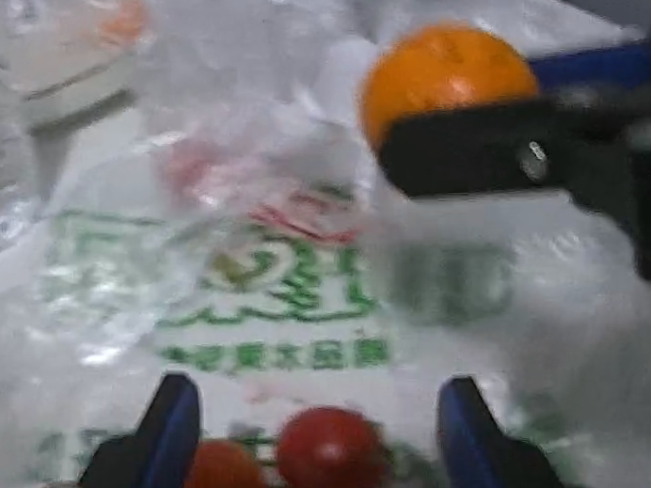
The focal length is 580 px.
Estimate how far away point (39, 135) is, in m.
0.316
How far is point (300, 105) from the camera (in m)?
0.186
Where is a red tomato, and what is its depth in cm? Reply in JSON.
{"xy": [330, 455], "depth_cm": 13.2}
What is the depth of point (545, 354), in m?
0.165
